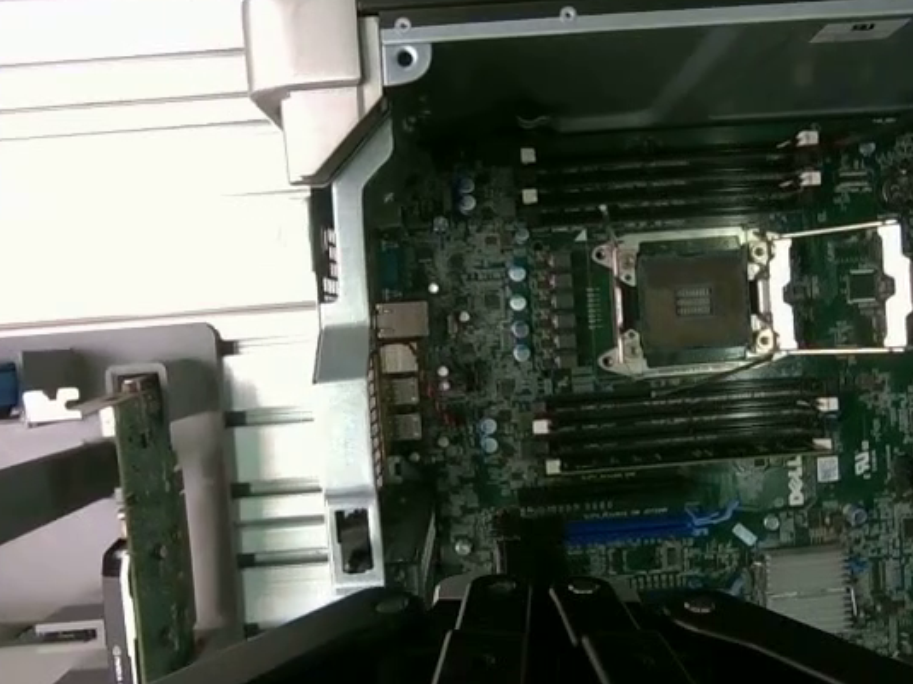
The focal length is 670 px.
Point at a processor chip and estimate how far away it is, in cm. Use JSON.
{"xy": [692, 295], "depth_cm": 35.0}
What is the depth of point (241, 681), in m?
0.080
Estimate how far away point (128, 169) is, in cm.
36.4
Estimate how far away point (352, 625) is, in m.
0.094
